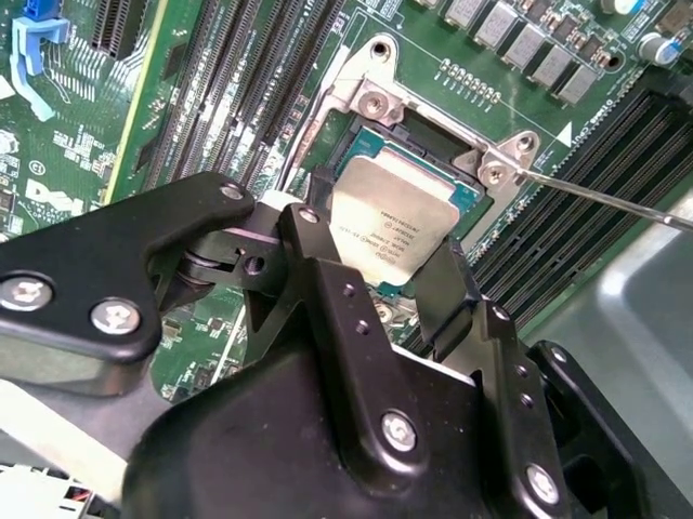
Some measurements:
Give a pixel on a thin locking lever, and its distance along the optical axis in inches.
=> column 606, row 199, 4 inches
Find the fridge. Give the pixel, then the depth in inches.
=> not in view
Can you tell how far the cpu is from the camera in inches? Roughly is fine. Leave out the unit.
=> 6
